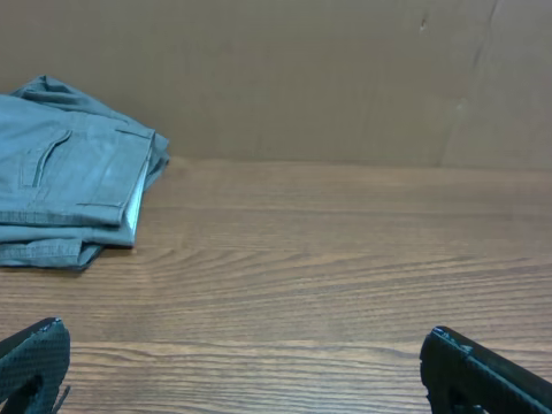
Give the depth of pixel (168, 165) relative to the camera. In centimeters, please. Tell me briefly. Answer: About 57.1 centimeters.
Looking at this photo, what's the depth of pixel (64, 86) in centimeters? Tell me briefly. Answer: That's 50.8 centimeters.
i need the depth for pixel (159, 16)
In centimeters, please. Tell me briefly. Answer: Estimated at 49.0 centimeters.
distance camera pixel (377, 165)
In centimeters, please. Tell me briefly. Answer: Roughly 64.6 centimeters.
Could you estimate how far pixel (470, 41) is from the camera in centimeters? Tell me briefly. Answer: The depth is 56.1 centimeters.
